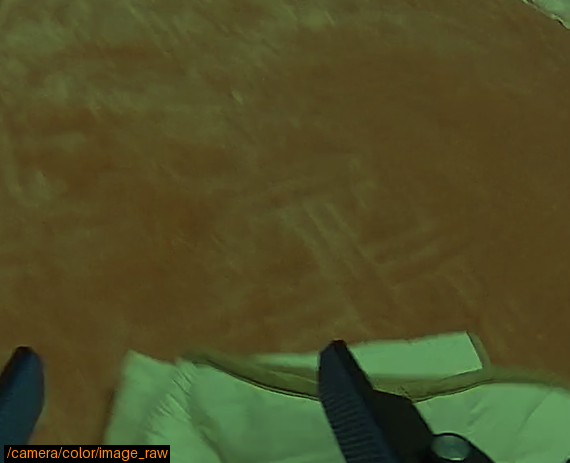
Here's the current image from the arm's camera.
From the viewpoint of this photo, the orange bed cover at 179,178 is 12.9 inches away.
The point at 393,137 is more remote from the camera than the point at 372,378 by 7.6 inches.
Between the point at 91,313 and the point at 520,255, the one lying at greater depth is the point at 520,255.
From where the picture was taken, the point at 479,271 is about 14.0 inches away.
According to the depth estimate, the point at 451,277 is 13.5 inches from the camera.
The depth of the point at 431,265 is 13.6 inches.
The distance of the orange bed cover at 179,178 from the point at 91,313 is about 4.8 inches.
